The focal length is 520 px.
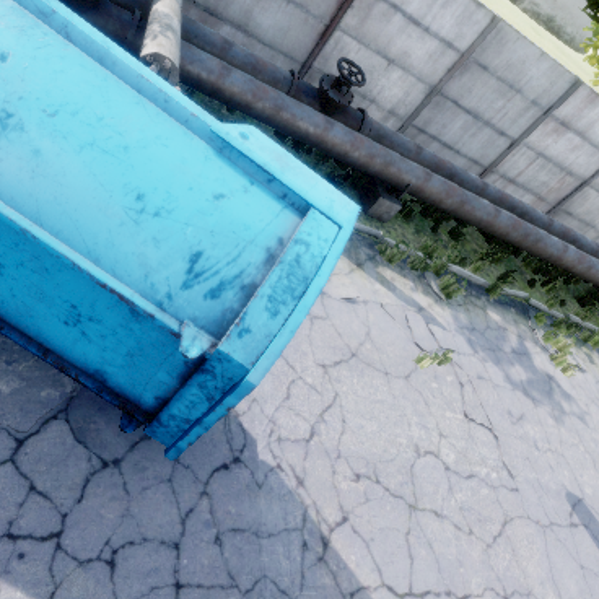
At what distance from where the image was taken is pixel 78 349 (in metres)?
4.22

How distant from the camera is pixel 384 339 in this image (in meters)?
8.33

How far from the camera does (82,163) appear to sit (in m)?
3.39

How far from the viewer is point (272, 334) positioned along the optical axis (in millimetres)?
3532

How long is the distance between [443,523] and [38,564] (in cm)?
472

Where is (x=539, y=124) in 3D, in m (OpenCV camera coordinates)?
(5.89, -4.33, 12.82)

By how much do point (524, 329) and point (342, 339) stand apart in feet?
18.3

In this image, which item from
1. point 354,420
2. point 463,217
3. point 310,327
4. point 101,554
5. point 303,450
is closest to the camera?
point 101,554

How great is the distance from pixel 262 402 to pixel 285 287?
2976mm

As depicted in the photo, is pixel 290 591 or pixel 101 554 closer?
pixel 101 554

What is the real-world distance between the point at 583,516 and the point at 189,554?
22.1 feet

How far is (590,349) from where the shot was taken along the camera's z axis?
41.7 feet

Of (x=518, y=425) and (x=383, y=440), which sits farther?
(x=518, y=425)

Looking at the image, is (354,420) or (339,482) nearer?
(339,482)

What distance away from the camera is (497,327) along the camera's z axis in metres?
10.7

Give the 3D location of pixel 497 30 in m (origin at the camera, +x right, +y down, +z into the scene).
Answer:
(4.16, -5.70, 10.90)

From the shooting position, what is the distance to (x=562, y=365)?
35.9 feet

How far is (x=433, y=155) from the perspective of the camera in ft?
35.8

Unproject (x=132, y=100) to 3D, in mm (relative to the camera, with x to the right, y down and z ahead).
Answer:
(-1198, -1433, 3659)

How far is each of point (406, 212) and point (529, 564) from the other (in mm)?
6844

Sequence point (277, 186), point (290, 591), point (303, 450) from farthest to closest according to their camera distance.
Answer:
point (303, 450), point (290, 591), point (277, 186)

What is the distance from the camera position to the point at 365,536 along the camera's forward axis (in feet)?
19.4

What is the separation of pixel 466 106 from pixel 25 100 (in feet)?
36.4
